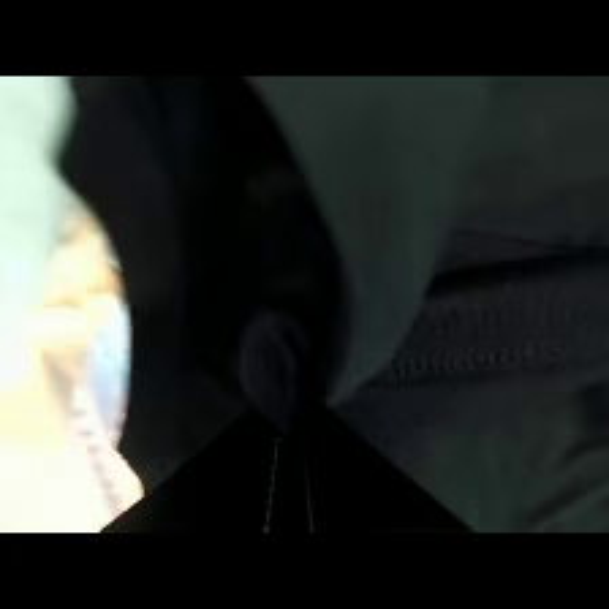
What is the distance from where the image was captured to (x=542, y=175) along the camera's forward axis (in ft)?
0.677

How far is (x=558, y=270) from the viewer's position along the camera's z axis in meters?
0.225

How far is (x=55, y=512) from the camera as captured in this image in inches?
10.62

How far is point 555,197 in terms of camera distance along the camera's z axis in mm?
211

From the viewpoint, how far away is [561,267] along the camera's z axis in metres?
0.225

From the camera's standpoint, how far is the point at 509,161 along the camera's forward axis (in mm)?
203

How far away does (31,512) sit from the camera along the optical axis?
0.269 meters

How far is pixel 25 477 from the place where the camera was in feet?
0.851

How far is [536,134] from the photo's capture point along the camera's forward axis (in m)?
0.200
